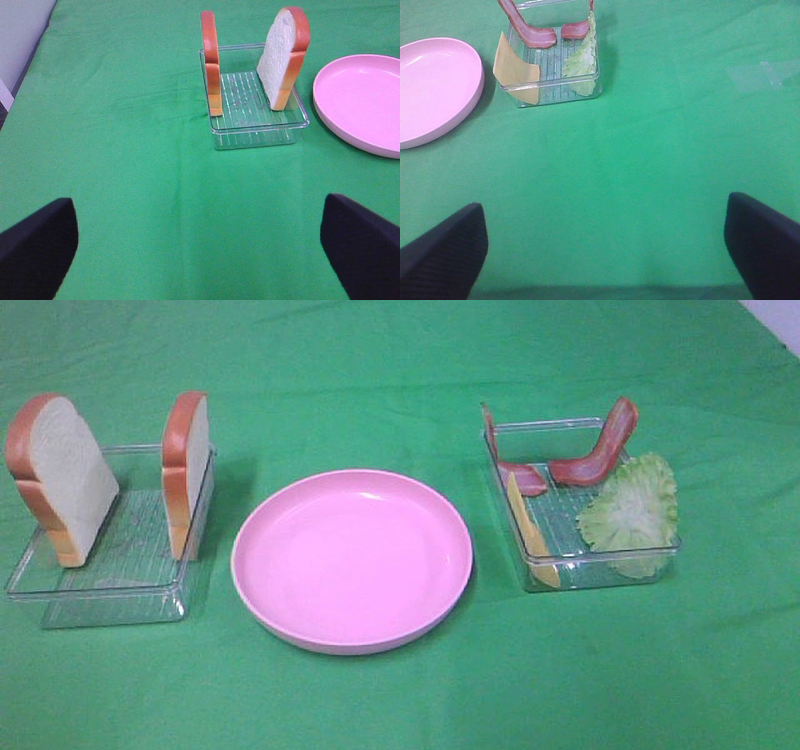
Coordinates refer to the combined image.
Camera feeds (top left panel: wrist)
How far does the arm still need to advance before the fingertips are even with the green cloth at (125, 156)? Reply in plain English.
Counting only the direction the gripper points, the green cloth at (125, 156) is ahead of the jaw tips by 309 mm.
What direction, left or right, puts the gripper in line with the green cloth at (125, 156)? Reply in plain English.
The lateral correction needed for the green cloth at (125, 156) is to the left.
